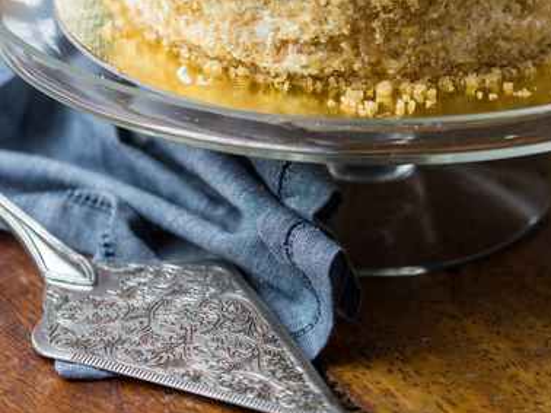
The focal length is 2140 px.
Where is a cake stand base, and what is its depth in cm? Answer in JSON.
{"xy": [435, 213], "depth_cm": 86.2}
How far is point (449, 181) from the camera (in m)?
0.886
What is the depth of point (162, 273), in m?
0.808
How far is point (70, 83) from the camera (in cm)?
81.0
